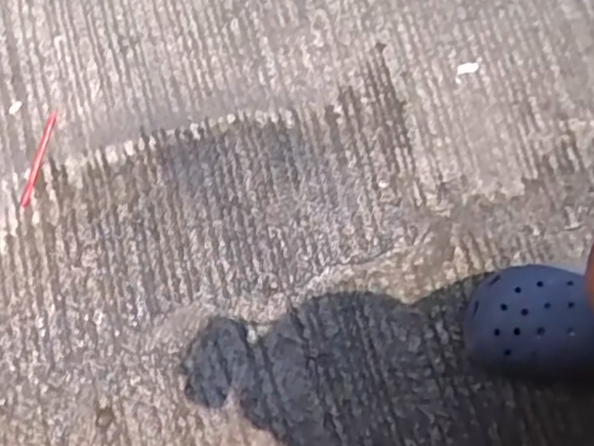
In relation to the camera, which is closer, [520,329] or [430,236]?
[520,329]

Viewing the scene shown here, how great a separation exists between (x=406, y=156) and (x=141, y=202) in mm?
322

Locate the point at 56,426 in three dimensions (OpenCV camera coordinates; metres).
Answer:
(-0.262, 0.223, 0.714)

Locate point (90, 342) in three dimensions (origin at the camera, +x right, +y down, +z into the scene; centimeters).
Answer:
(-23.3, 13.6, 73.9)

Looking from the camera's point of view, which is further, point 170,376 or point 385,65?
point 385,65

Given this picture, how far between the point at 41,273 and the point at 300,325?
0.308 m

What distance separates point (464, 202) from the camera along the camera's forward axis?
0.774 m

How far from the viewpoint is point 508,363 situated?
68.7cm

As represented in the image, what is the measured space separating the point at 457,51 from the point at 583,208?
0.806 feet

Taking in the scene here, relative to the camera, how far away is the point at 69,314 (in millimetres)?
746

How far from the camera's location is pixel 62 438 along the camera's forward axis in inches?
27.95

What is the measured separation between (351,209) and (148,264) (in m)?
0.247

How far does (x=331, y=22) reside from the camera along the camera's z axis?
0.843m

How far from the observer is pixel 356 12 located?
2.786 feet

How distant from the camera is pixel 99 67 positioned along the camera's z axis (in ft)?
2.699

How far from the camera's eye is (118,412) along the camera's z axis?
71.7 cm

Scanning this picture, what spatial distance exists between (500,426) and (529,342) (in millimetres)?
101

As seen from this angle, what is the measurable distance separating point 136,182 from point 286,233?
0.631 feet

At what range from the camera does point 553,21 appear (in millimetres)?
847

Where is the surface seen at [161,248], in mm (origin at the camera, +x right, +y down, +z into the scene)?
(-159, 30, 765)
